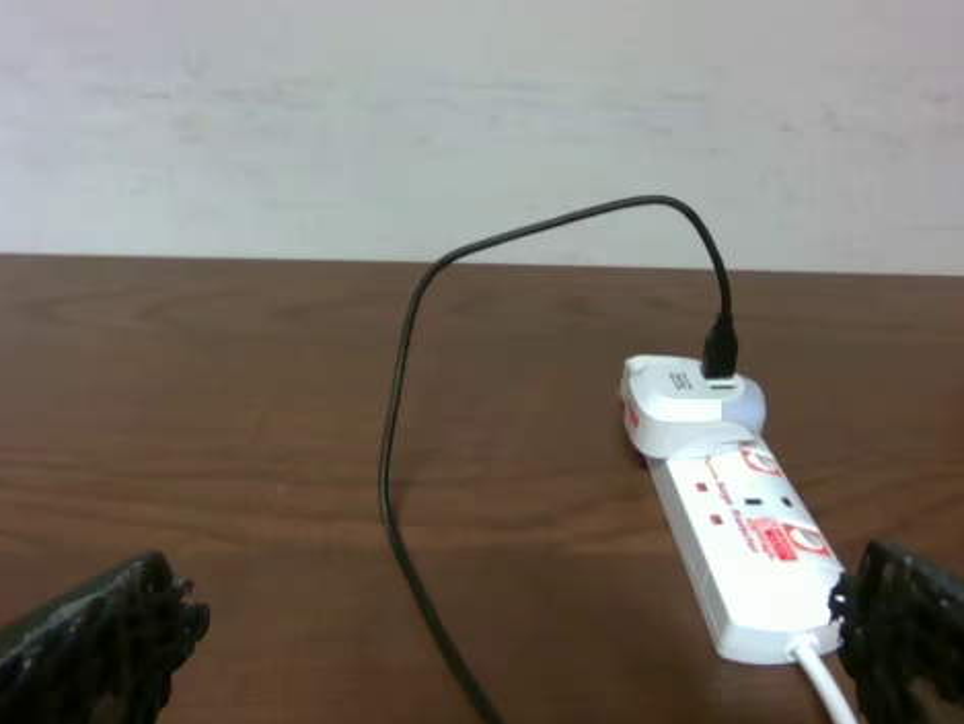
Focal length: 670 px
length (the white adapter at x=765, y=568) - 15.0 cm
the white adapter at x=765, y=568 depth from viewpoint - 28.4 cm
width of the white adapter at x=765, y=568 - 6.5 cm
